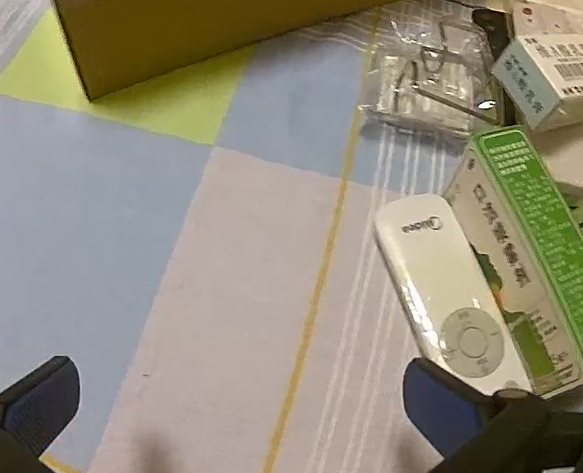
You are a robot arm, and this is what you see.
1. What is the depth value of the white remote at column 443, row 285?
24 centimeters
2. Who is nearer to the camera, the checked tablecloth at column 78, row 204 or the green box at column 538, row 262?
The green box
3. What depth does the camera see the spot at pixel column 454, row 220 at?
25 centimeters
